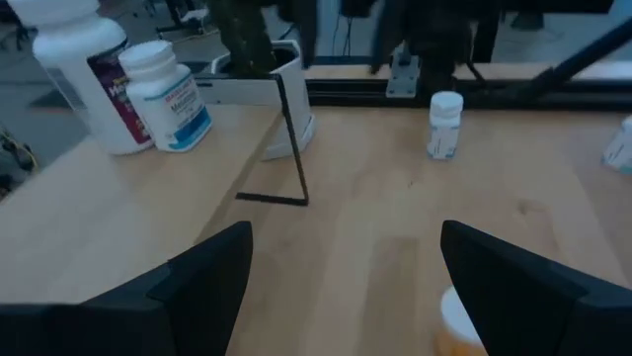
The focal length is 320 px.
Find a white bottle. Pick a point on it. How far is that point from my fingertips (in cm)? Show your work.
Where the fingertips would meet: at (348, 237), depth ≈ 11.0 cm
White bottle: at (80, 43), depth ≈ 22.5 cm
Forward = object depth - fingertip depth = 22.5 - 11.0 = 11.5 cm
Right of the fingertips ≈ -18.0 cm
Down from the fingertips ≈ -11.7 cm
Distance = sqrt(forward^2 + right^2 + down^2) = sqrt(11.5^2 + (-18.0)^2 + (-11.7)^2) = 24.4 cm
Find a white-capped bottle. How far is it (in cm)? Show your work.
Position in the image: (446, 102)
Edge pixels: (440, 158), (448, 91)
Size in pixels = sqrt((448 - 440)^2 + (158 - 91)^2) = 67 px
Actual size ≈ 8.9 cm
Distance = focal length * actual size / size in pixels = 320 * 8.9 / 67 = 42.5 cm
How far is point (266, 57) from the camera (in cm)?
42.9
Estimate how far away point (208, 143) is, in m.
0.286
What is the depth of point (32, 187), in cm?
27.2
